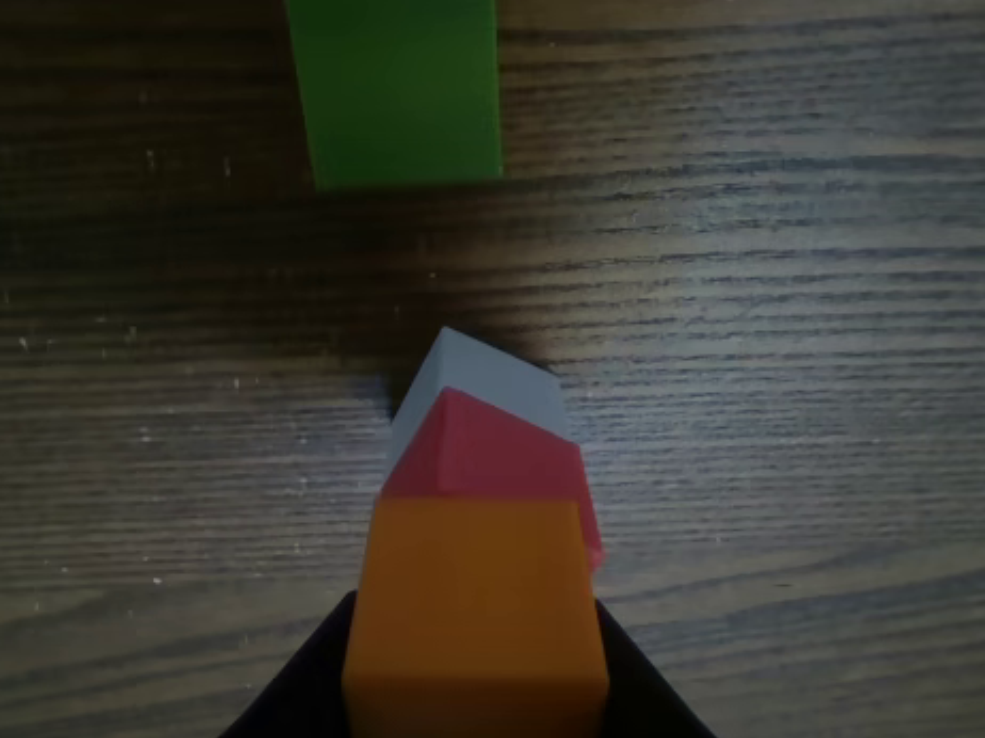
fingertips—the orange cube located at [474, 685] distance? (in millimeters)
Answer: 28
